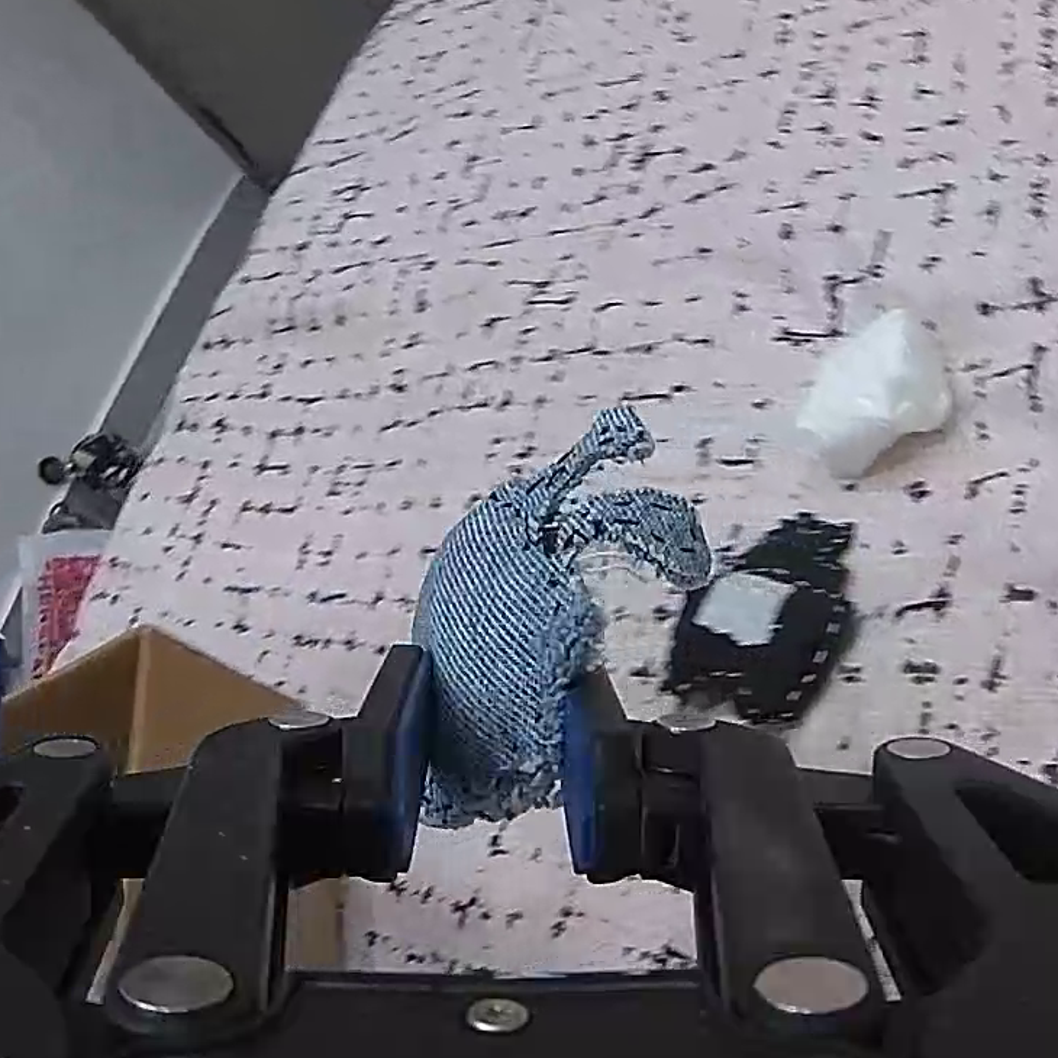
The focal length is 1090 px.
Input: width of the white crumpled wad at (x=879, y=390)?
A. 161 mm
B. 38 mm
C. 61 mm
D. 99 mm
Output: B
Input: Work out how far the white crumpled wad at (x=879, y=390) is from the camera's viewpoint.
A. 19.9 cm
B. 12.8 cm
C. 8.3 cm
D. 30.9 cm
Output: D
